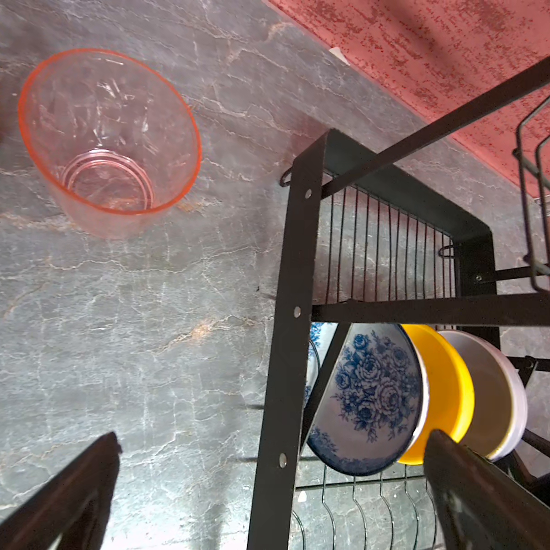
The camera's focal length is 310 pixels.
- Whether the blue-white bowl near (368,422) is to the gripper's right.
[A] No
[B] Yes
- [B] Yes
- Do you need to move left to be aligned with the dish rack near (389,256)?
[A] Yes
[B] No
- [B] No
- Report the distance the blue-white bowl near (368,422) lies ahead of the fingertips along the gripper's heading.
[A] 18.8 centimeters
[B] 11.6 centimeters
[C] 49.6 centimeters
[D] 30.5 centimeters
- [B] 11.6 centimeters
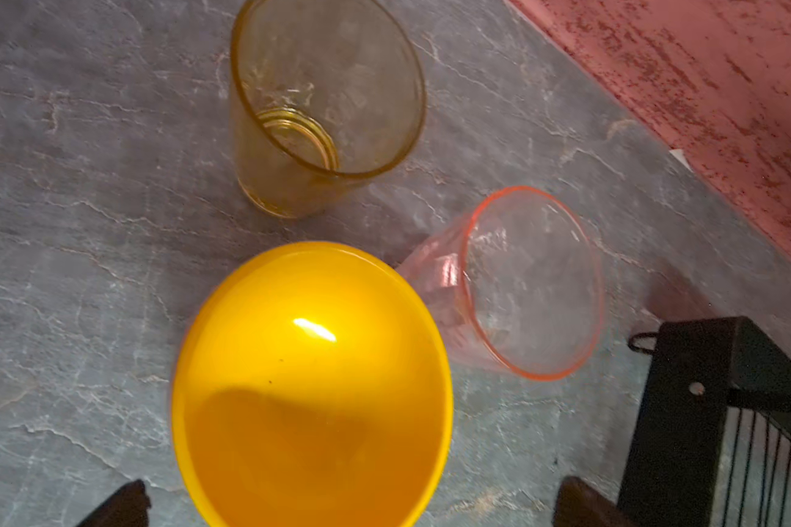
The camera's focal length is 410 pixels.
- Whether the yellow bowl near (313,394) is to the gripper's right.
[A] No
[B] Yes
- [A] No
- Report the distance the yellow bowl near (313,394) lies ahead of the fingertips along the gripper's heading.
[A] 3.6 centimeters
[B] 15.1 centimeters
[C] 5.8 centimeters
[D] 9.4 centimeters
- [D] 9.4 centimeters
